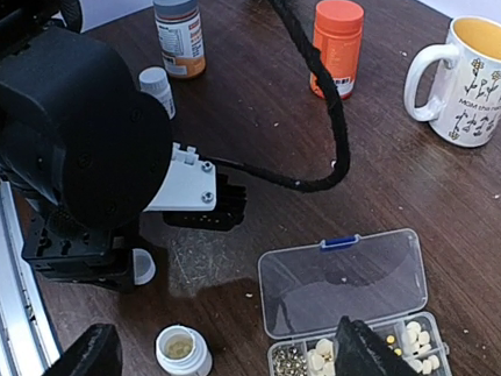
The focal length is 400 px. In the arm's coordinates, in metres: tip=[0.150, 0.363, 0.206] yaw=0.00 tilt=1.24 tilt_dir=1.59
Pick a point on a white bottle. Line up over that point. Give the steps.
White bottle: pixel (154, 78)
Spot straight below the gripper: below the picture
Gap right in the picture ~ -0.081 m
Gap up in the picture ~ 0.309 m
Picture right, in the arm's axes = (cos(yaw), sin(yaw)) = (cos(0.00), sin(0.00)) = (1.000, 0.000)
Picture up, in the arm's axes = (-sin(yaw), cos(yaw)) = (0.000, 1.000)
Move = gap right * picture right + gap up * picture up = -0.081 * (1.000, 0.000) + 0.309 * (0.000, 1.000) = (-0.081, 0.309) m
Target = tip + move = (0.150, 0.363) + (-0.081, 0.309) = (0.069, 0.672) m
Length of the move = sqrt((-0.081)**2 + 0.309**2) = 0.319 m
Lined up before moving (within 0.02 m)? 0.319 >= 0.02, so no
